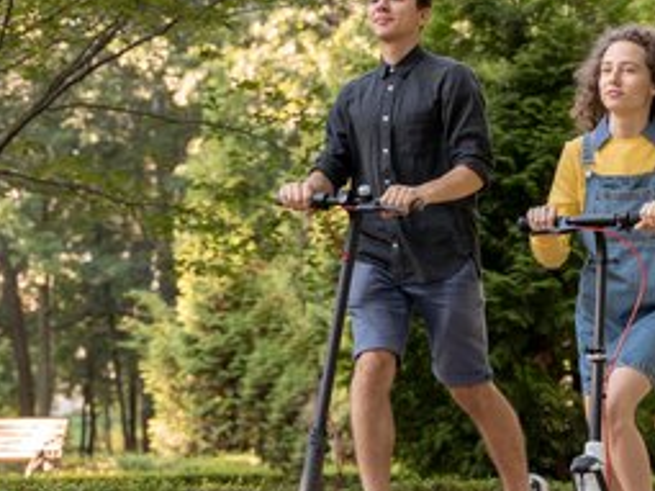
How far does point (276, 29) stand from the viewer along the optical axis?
26.4m

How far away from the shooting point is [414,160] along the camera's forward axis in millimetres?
6914

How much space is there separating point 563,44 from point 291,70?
1221 centimetres

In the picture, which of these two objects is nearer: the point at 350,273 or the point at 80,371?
the point at 350,273

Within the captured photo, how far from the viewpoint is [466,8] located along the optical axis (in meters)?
15.0

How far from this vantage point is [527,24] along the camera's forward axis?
1494 cm

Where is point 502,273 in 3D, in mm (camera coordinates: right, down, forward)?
(1351, 218, 14201)

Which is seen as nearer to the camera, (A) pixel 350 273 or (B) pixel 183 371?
(A) pixel 350 273

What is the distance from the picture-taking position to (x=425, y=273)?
684cm

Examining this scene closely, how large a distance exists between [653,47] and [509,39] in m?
8.19

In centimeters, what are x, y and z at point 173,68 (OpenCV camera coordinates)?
(-278, -319, 3287)

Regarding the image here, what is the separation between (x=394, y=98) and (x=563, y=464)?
8088mm

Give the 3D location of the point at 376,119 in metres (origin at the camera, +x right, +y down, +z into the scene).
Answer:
(0.19, -0.48, 6.98)

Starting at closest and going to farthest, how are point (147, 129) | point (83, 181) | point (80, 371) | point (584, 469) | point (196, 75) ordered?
point (584, 469) → point (83, 181) → point (196, 75) → point (147, 129) → point (80, 371)

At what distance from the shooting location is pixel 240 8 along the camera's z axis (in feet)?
41.3

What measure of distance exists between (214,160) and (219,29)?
14.3 metres

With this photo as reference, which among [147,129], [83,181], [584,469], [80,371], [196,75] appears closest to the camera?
[584,469]

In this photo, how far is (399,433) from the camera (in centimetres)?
1447

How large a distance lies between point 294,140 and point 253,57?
1325 cm

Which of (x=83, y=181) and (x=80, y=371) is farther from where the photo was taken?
(x=80, y=371)

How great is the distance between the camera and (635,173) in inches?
266

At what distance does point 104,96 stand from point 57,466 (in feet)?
52.6

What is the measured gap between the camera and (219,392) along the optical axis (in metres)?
33.7
